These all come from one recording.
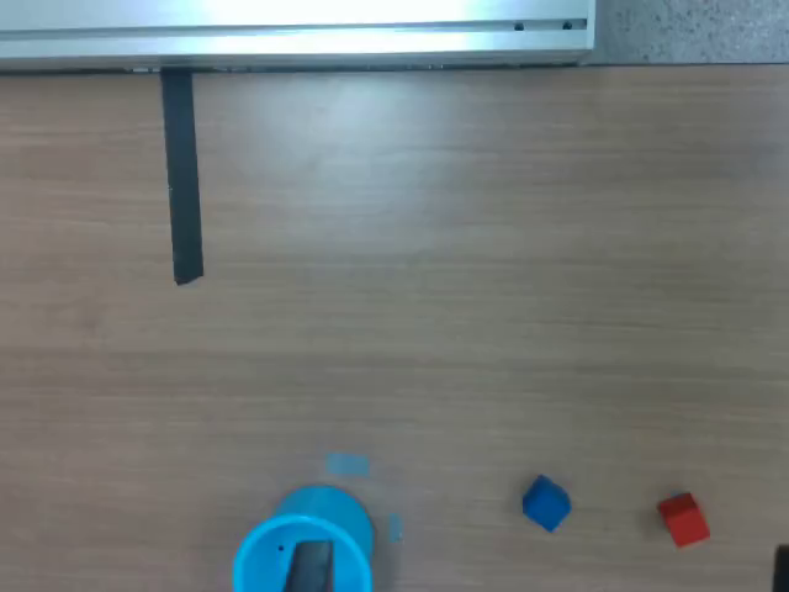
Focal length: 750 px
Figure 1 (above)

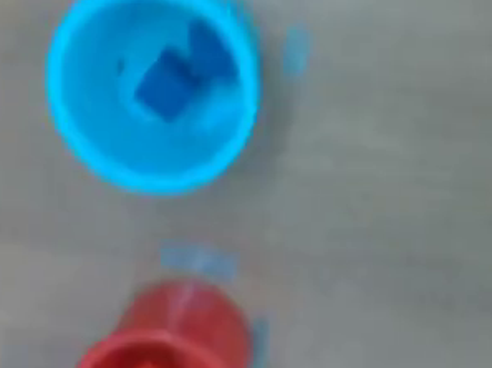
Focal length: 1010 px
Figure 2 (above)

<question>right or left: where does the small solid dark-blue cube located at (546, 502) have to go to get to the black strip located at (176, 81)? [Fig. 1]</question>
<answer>left</answer>
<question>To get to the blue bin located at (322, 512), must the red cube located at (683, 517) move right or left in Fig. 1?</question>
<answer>left</answer>
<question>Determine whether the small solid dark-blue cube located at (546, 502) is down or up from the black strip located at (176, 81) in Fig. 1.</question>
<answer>down</answer>
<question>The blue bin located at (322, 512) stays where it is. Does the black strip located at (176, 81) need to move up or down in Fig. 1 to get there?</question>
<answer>down</answer>
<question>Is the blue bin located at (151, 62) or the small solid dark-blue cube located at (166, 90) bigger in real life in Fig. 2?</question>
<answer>the blue bin</answer>
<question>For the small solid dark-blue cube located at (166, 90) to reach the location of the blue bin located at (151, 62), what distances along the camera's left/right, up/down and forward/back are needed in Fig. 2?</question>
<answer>left by 1.1 cm, then up by 1.6 cm, then forward by 2.7 cm</answer>
